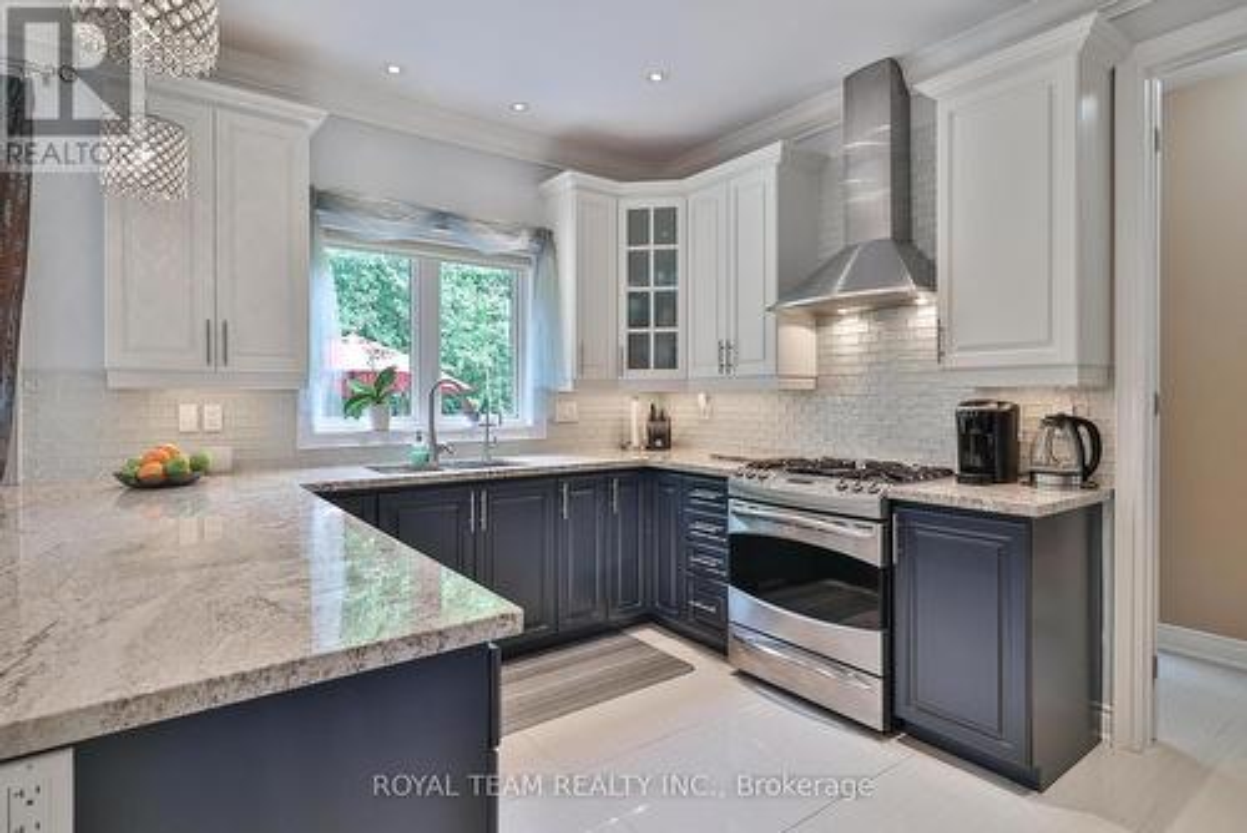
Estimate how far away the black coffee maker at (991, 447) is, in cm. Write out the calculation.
Opposite edges: (986, 399), (986, 484)
Real size ≈ 32.4 cm
Size in pixels = 484 - 399 = 85 px
Focal length ≈ 670 px
Depth = focal length * real size / size in pixels = 670 * 32.4 / 85 = 255.4 cm
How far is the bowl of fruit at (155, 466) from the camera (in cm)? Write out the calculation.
Opposite edges: (113, 472), (209, 464)
Real size ≈ 35.2 cm
Size in pixels = sqrt((209 - 113)^2 + (472 - 464)^2) = 96 px
Depth = focal length * real size / size in pixels = 670 * 35.2 / 96 = 245.7 cm
